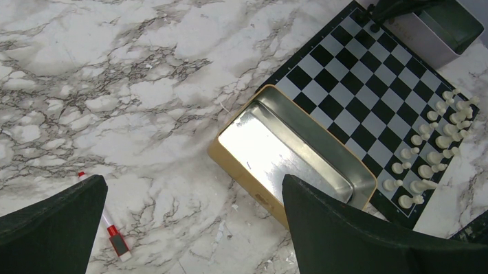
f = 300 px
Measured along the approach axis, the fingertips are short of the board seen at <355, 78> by 29.2 cm.
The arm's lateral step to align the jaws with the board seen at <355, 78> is 24.1 cm to the right.
